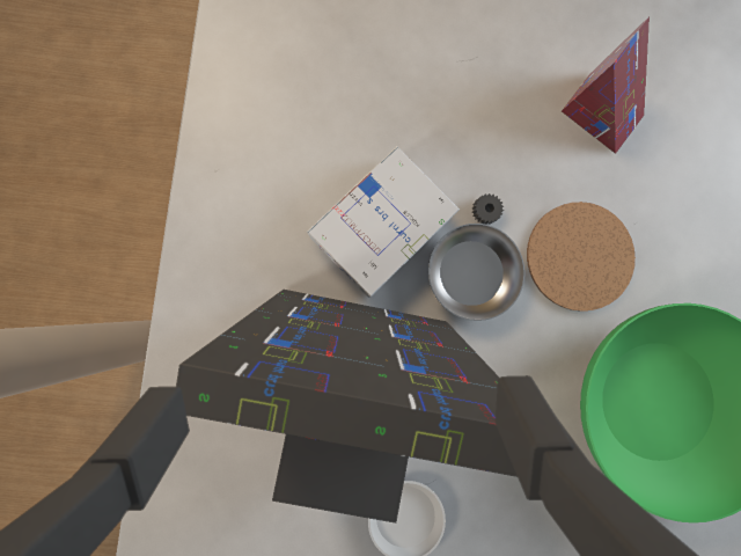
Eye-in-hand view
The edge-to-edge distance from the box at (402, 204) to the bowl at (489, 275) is 0.7 centimetres.
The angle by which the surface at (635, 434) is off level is 0°.
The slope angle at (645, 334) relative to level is 28°.
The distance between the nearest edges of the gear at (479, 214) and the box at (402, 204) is 2.0 centimetres.
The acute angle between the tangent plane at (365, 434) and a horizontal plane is 10°.
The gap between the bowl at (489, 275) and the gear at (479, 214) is 0.7 centimetres.
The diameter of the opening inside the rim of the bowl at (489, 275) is 8.0 centimetres.
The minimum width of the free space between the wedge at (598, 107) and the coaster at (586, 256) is 5.3 centimetres.
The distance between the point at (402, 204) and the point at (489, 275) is 10.1 centimetres.
